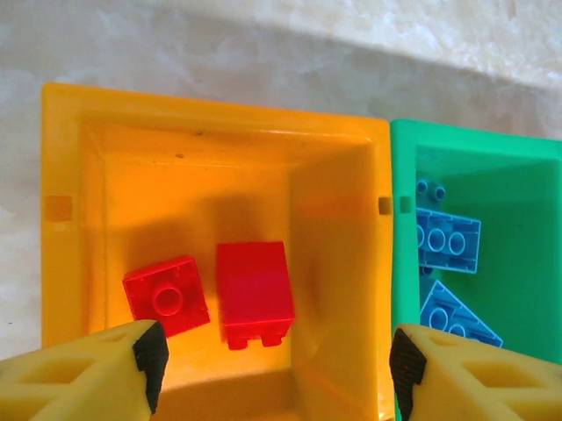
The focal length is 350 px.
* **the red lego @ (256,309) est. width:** 32mm
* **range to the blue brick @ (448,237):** 197mm
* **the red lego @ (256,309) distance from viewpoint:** 148mm
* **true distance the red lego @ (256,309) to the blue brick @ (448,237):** 121mm
